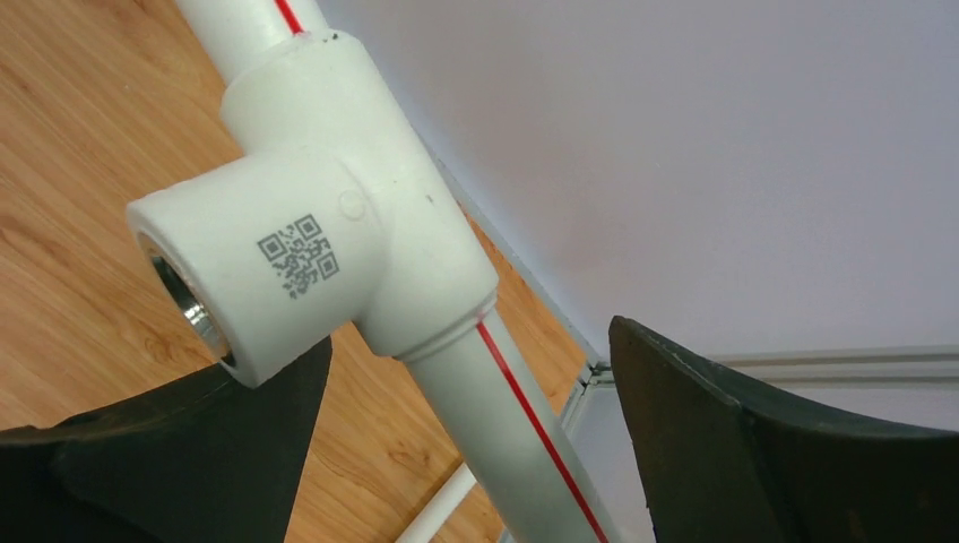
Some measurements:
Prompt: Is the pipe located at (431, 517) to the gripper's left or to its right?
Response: Left

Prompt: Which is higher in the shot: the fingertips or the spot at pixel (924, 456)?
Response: The fingertips

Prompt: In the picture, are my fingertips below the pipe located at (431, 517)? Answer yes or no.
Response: No

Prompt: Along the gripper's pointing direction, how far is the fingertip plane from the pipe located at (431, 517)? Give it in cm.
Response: 4.0 cm

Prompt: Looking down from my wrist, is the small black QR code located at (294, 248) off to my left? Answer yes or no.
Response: Yes

